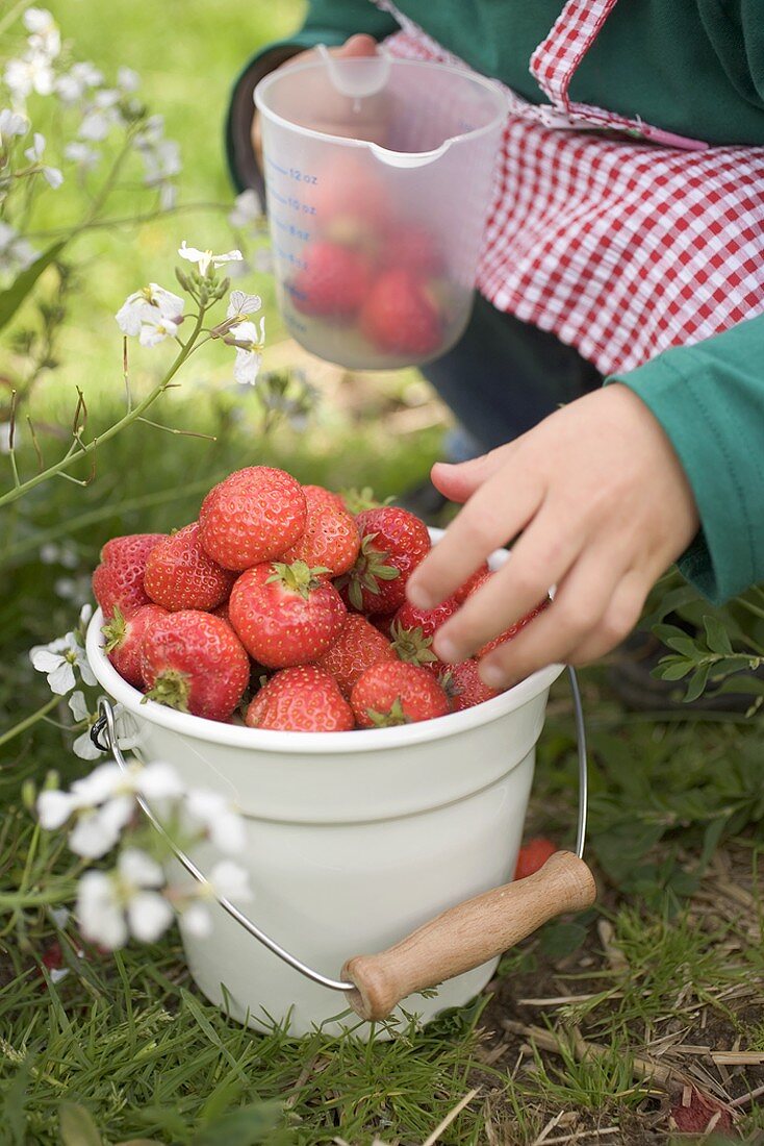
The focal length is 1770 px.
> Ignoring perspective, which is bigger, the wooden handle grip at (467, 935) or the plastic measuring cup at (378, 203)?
In real life, the plastic measuring cup.
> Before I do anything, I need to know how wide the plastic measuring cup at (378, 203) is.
I'd put it at 93 millimeters.
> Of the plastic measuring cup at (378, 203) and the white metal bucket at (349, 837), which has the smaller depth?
The white metal bucket, by the look of it.
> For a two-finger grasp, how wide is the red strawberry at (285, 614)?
38 millimeters
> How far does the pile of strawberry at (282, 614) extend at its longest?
That's around 143 millimeters.
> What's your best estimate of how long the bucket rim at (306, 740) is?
around 141 millimeters
